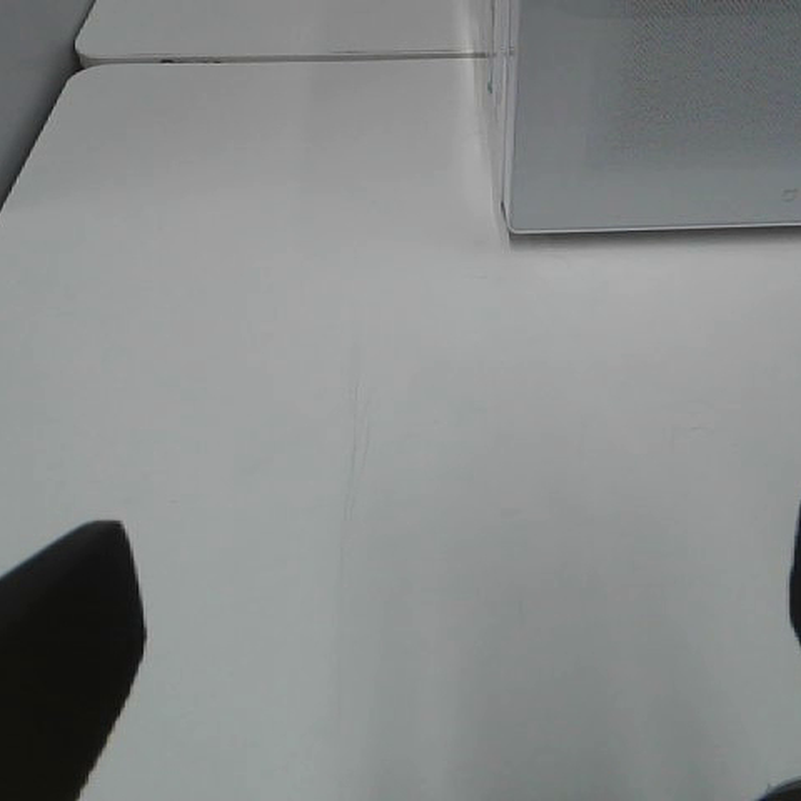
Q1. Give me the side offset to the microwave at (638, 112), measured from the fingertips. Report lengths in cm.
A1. right by 10.3

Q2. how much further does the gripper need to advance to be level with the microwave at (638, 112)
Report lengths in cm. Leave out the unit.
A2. 39.8

